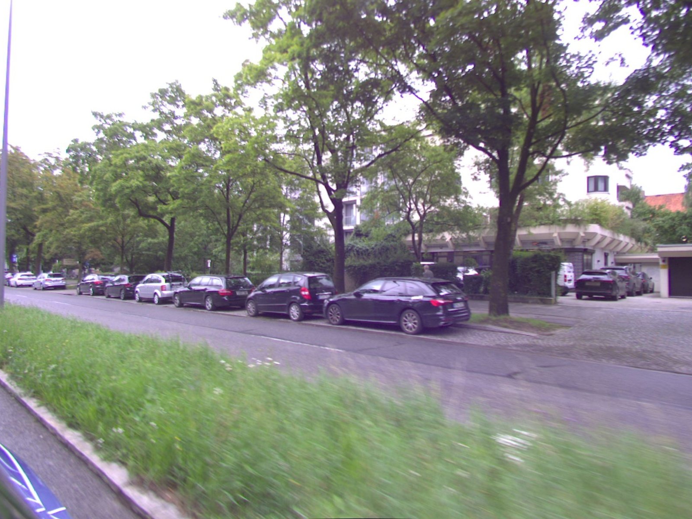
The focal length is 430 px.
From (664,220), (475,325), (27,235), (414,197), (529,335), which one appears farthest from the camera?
(27,235)

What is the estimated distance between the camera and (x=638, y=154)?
14.6 meters

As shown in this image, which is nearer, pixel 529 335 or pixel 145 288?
pixel 529 335

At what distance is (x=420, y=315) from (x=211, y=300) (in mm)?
10350

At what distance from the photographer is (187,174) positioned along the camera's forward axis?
71.9ft

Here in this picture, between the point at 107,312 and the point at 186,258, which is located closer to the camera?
the point at 107,312

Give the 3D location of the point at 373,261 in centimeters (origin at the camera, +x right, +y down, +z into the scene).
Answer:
(160, 8, 2497)

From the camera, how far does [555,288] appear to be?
18215mm

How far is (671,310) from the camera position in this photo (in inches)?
595

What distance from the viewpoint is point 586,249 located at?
27.1m

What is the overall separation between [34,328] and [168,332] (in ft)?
11.7

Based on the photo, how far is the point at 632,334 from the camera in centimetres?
1094

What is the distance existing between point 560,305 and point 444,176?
910 centimetres

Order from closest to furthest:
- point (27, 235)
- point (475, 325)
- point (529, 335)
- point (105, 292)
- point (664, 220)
point (529, 335) < point (475, 325) < point (105, 292) < point (664, 220) < point (27, 235)

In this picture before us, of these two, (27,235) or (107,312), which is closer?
(107,312)

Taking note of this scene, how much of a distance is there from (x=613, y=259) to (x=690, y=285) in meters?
10.6

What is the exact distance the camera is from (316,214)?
3195cm

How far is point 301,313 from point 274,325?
3.36 ft

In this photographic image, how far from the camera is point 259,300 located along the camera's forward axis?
1572 cm

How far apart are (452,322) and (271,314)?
7.05 meters

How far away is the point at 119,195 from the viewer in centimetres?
2508

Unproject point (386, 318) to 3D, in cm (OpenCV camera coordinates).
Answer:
(110, 153, 1151)

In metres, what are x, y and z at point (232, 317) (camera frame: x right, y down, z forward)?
(-4.24, 2.11, 16.41)
